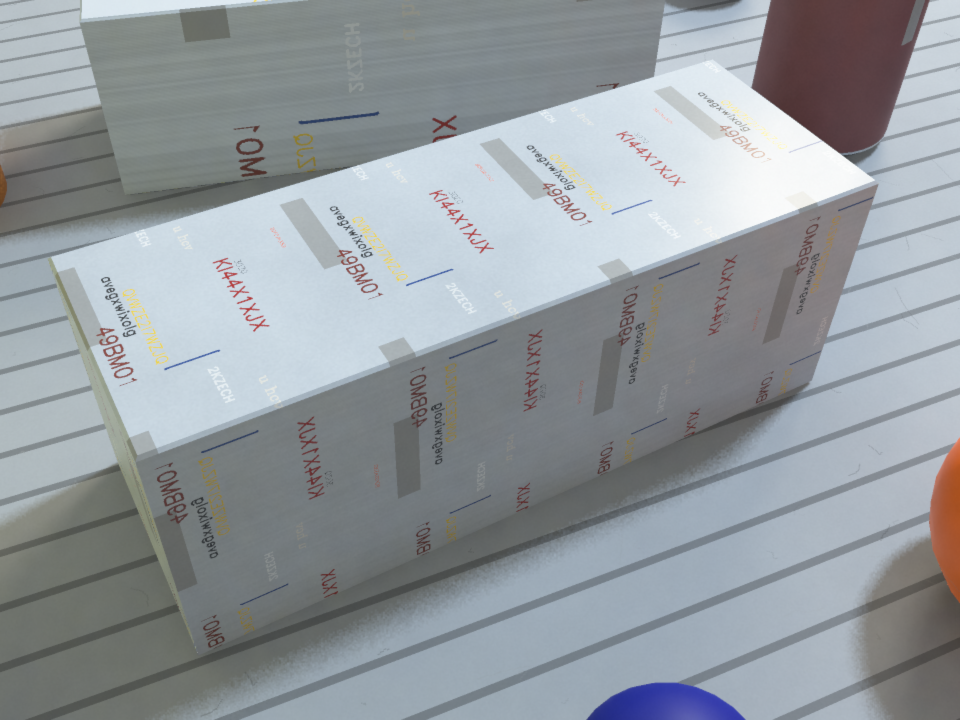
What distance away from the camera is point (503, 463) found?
10.67 inches

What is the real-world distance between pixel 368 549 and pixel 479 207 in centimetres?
8.8

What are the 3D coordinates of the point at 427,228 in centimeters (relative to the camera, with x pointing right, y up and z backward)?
(-1.2, 3.1, -25.7)

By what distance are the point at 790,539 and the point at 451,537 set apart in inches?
3.52

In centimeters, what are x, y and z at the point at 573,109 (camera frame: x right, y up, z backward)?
(2.5, 6.8, -29.5)

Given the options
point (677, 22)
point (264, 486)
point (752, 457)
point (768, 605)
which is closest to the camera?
point (264, 486)

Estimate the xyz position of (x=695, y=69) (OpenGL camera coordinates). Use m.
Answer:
(0.062, 0.083, -0.311)

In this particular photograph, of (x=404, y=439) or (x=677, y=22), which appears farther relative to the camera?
(x=677, y=22)

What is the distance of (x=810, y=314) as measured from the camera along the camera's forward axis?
0.984 feet

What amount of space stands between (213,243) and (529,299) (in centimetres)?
7.5

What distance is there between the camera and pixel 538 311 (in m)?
0.239

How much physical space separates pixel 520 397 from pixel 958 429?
0.142 meters

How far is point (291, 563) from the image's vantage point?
253 millimetres

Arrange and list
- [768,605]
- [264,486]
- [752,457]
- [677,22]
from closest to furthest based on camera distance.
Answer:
[264,486], [768,605], [752,457], [677,22]

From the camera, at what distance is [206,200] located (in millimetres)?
384

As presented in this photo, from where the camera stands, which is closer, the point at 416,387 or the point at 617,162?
the point at 416,387

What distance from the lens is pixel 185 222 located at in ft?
0.844

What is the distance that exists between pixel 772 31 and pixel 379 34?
142 millimetres

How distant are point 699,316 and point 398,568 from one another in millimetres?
100

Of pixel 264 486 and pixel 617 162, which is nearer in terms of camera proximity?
pixel 264 486

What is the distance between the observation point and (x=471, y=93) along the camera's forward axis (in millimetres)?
390

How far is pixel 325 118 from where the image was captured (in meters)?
0.382

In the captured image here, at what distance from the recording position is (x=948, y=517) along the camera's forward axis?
250mm
